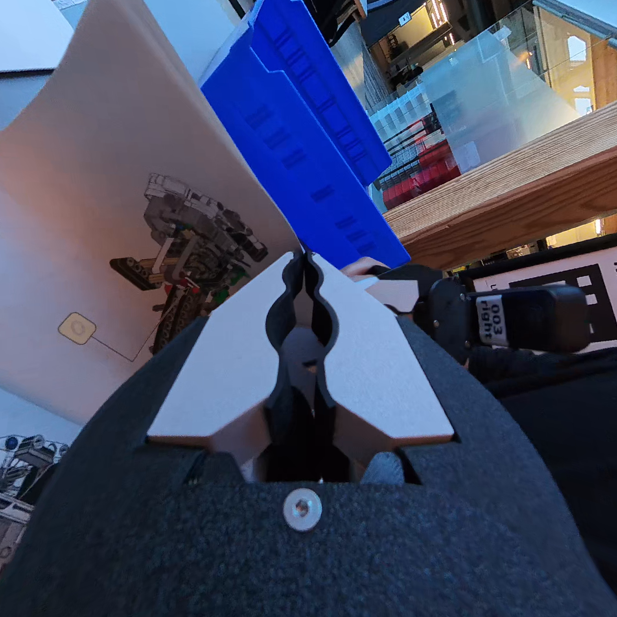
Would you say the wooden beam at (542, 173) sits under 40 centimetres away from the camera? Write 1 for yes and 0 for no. 0
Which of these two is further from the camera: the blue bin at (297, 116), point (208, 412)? The blue bin at (297, 116) is the farther one.
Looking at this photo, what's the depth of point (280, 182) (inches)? 12.2 inches.
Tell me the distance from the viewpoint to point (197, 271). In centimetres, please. The depth is 18.4 centimetres.
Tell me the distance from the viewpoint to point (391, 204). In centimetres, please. About 400.3 centimetres.
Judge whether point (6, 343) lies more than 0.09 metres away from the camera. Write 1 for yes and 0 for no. 1
